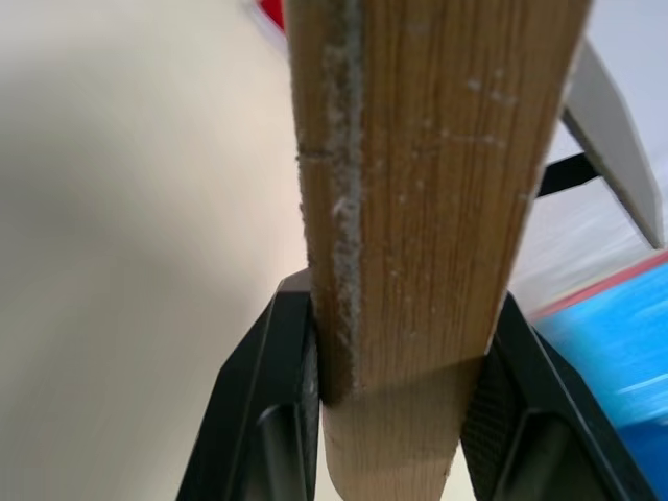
**Question:** How much distance separates the camera from the spot at pixel (x=435, y=199)? Report lengths in millimetres.
**Answer:** 53 millimeters

**Question:** Estimate the distance that separates the spot at pixel (x=435, y=199) and the spot at pixel (x=285, y=342). Report lengths in millimetres.
**Answer:** 30 millimeters

**Question:** The spot at pixel (x=487, y=471): less than 30 millimeters from camera? Return a boolean.
**Answer:** false

**Question:** Please tell me the depth of the spot at pixel (x=409, y=355) as seen from the camera. Report lengths in millimetres.
**Answer:** 63 millimeters

**Question:** Can you estimate how far the spot at pixel (x=375, y=399) is from the spot at pixel (x=487, y=471)? Report lengths in millimetres.
**Answer:** 22 millimeters

**Question:** For this image, determine the depth of the spot at pixel (x=443, y=414). Report lengths in millimetres.
**Answer:** 72 millimeters

**Question:** In three-dimensional space, how far apart are the spot at pixel (x=409, y=355) and the spot at pixel (x=443, y=414)? Report lengths in millimetres.
**Answer:** 18 millimeters

